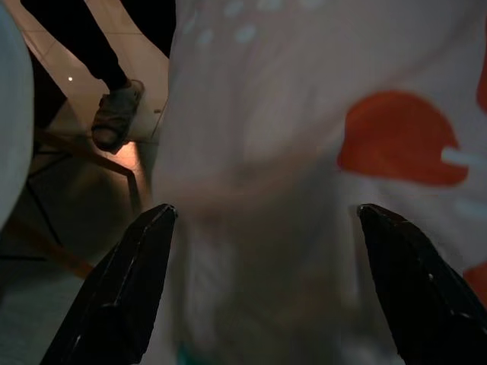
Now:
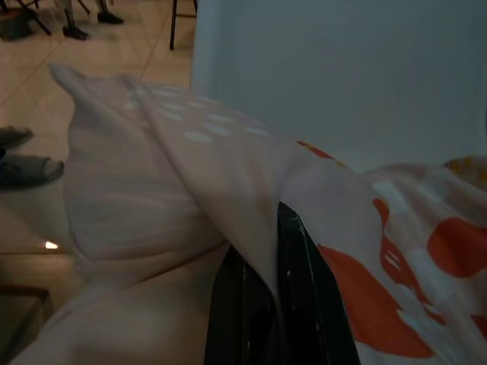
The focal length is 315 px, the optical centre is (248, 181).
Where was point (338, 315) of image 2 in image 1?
on the gripper
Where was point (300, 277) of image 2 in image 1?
on the gripper
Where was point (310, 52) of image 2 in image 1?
out of view
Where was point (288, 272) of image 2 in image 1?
on the gripper
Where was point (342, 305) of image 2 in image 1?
on the gripper
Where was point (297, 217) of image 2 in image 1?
on the gripper
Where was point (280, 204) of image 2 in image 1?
on the gripper
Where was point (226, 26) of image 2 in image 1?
out of view
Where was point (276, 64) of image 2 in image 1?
out of view
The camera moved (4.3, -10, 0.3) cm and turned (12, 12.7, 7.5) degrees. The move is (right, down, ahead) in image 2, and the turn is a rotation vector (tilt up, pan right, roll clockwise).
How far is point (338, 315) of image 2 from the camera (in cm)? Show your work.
Match in image 1: it moves with the camera, so can't triangulate
Estimated depth: about 6.5 cm
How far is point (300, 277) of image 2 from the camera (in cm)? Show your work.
Match in image 1: it moves with the camera, so can't triangulate
Estimated depth: about 7.0 cm
